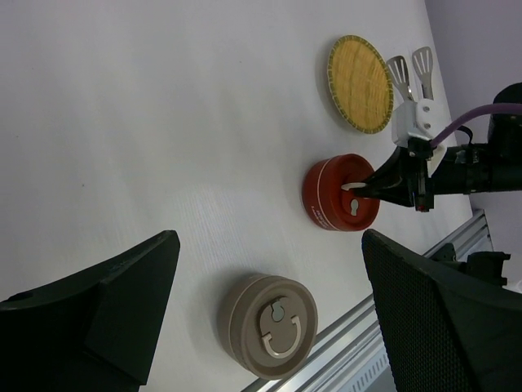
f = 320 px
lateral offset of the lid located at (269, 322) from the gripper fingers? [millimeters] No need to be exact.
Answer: 4 to the right
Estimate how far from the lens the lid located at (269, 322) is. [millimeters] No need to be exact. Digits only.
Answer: 363
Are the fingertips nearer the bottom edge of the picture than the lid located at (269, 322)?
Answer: no
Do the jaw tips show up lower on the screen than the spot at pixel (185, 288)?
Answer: no
